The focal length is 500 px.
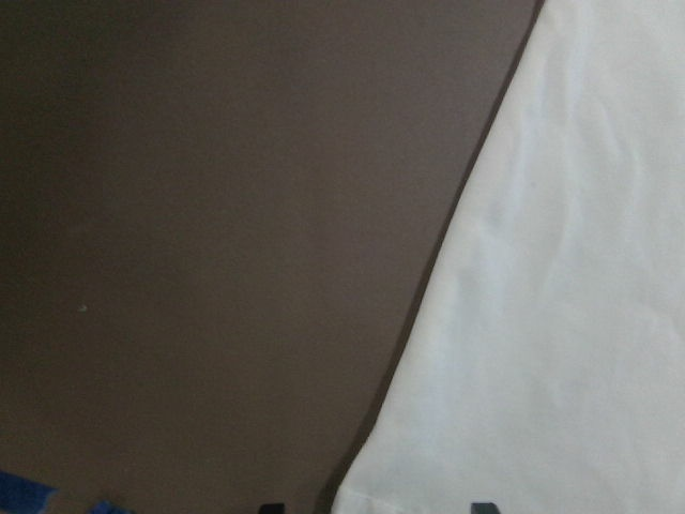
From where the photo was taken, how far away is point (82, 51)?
157mm

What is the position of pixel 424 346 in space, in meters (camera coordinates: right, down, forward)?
(0.029, 0.030, 0.175)

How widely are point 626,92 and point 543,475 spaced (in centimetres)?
15.4

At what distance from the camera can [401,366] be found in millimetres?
173

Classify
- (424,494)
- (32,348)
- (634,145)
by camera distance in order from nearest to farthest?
(32,348) → (424,494) → (634,145)

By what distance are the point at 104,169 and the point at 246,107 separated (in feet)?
0.163

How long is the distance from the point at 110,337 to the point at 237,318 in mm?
38

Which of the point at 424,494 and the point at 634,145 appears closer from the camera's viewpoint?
the point at 424,494

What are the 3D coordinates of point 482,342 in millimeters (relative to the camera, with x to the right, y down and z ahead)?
(50, 30, 179)

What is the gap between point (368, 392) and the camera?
17.0cm

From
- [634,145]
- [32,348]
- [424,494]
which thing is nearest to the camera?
[32,348]

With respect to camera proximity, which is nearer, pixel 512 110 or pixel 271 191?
pixel 271 191

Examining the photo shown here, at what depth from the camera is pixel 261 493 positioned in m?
0.160

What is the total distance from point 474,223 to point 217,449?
0.384 feet

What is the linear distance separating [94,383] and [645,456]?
20.0cm

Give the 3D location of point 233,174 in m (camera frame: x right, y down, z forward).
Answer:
(-0.036, -0.029, 0.165)

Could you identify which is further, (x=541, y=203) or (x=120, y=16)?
(x=541, y=203)

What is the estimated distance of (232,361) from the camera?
0.528ft

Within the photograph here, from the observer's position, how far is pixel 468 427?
0.176 metres

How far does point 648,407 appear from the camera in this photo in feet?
0.633

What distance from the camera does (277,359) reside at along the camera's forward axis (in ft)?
0.538

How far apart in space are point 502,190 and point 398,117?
4.7 cm

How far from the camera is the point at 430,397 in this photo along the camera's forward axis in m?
0.173
